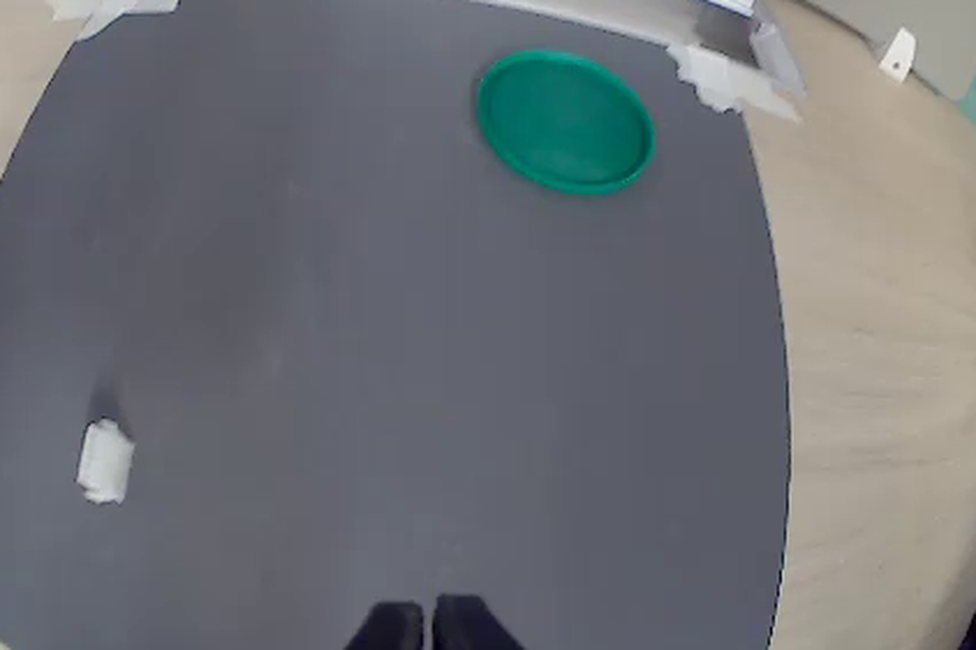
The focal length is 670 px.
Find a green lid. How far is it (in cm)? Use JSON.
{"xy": [563, 121], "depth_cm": 30.2}
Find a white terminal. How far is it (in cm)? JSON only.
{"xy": [107, 459], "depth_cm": 18.9}
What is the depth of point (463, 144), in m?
0.287
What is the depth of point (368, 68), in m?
0.301
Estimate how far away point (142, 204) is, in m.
0.250
